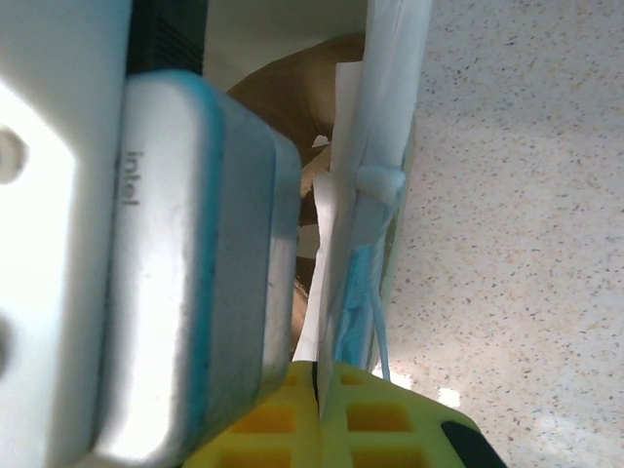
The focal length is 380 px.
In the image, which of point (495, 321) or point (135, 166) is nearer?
point (135, 166)

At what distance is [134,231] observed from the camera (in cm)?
3.8

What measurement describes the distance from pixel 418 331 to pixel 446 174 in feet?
0.433

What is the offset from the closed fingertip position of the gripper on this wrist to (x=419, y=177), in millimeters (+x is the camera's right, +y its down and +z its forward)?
(86, -84, 221)

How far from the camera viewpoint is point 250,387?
1.91 inches

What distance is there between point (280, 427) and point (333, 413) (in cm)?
1.2

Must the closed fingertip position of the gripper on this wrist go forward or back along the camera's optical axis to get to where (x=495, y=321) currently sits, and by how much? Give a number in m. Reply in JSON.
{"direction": "forward", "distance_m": 0.211}

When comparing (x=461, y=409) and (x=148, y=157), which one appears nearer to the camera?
(x=148, y=157)

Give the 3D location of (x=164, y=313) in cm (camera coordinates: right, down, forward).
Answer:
(-1.5, 0.8, 3.8)

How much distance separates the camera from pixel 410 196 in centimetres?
31.6

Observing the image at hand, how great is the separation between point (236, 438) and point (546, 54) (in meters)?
0.347

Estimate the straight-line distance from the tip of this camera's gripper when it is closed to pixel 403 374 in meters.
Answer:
0.253

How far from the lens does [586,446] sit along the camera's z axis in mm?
293

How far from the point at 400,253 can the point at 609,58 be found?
0.698 feet

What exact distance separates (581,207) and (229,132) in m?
0.328

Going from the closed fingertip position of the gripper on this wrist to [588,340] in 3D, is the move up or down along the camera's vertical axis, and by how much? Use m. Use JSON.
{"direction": "down", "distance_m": 0.044}

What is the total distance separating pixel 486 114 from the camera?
30.2 centimetres

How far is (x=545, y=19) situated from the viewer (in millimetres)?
291

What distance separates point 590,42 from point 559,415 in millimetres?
287

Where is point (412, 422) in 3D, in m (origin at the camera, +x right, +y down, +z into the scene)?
(0.017, 0.031, 0.063)

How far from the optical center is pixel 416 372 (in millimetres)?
319

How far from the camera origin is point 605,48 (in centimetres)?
28.2

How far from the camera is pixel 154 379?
0.039 meters

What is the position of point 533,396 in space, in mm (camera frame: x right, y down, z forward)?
(175, 126, 300)
